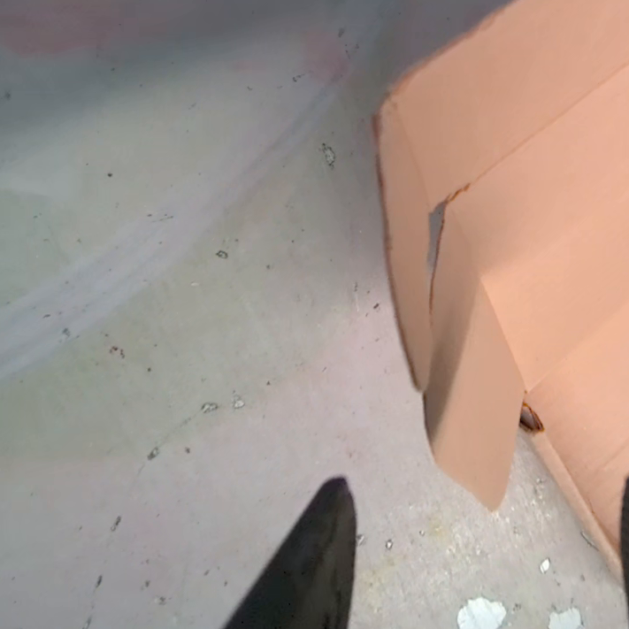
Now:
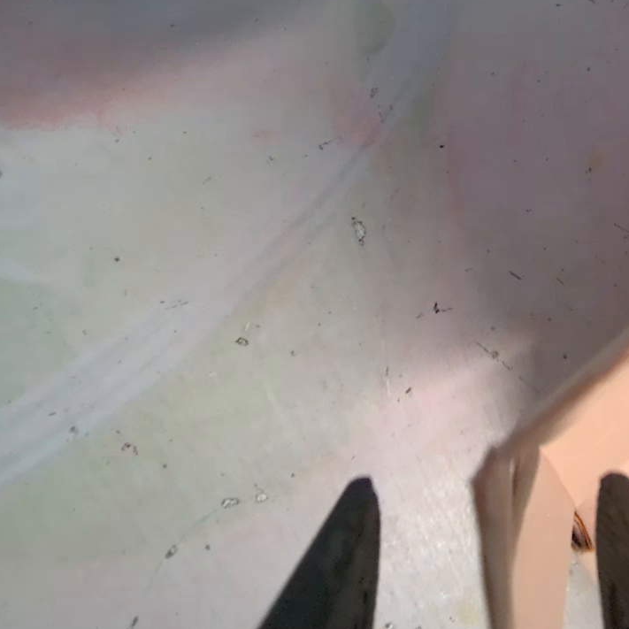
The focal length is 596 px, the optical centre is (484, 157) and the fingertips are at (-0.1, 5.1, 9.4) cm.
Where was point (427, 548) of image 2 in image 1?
[397, 462]
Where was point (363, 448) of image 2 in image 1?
[334, 359]
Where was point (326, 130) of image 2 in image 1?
[299, 64]
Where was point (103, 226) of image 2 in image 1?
[99, 144]
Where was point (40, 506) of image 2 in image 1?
[32, 403]
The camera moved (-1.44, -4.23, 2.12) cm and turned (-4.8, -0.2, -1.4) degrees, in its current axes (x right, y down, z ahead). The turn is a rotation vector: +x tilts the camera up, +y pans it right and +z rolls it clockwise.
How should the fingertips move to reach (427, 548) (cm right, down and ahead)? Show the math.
In image 1: (397, 462)
Lens distortion: small
With the camera's turn undone = (397, 462) rotated by (4.8, 0.2, 1.4) degrees = (396, 399)
Disparity in y = 399 - 548 = -149 px
Pixels from centre = 399 - 157 = 242 px
Depth = (focal length * move down - pixels from centre * move ahead) / disparity = (596 * (-4.23) - 242 * 2.12) / (-149) = (-2521.08 - 513.04) / (-149) = -3034.12 / (-149) = 20.4 cm
Right of the camera: about -1.9 cm
Down from the camera: about 12.5 cm
From the fingertips = (right, down, depth) - fingertips = (-1.9, 12.5, 20.4) - (-0.1, 5.1, 9.4) = (-1.8, 7.4, 11.0) cm
If I closed now, would that point be between the fingertips? no
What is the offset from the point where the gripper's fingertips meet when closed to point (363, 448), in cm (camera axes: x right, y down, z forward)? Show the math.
In image 1: (334, 359)
Lens distortion: small
With the camera's turn undone = (334, 359) rotated by (4.8, 0.2, 1.4) degrees = (336, 301)
Disparity in y = 301 - 448 = -147 px
Pixels from centre = 301 - 157 = 144 px
Depth = (focal length * move down - pixels from centre * move ahead) / disparity = (596 * (-4.23) - 144 * 2.12) / (-147) = (-2521.08 - 305.28) / (-147) = -2826.36 / (-147) = 19.2 cm
Right of the camera: about -3.9 cm
Down from the camera: about 8.7 cm
From the fingertips = (right, down, depth) - fingertips = (-3.9, 8.7, 19.2) - (-0.1, 5.1, 9.4) = (-3.8, 3.6, 9.8) cm
If I closed now, would that point be between the fingertips? no
